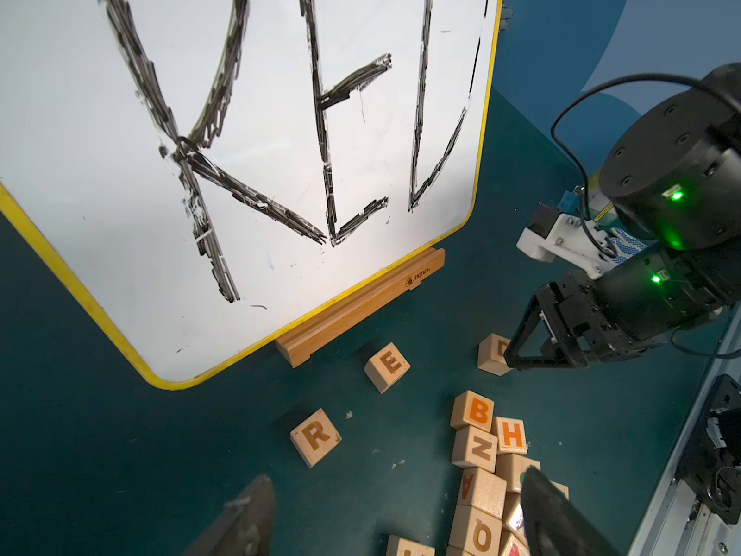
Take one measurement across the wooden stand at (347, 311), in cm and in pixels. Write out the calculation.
Actual size ≈ 17.8 cm
Endpoints: (283, 355), (442, 249)
Size in pixels = √((442 - 283)² + (355 - 249)²) = 191 px
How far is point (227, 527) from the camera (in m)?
0.072
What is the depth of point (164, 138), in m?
0.149
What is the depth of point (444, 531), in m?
0.264
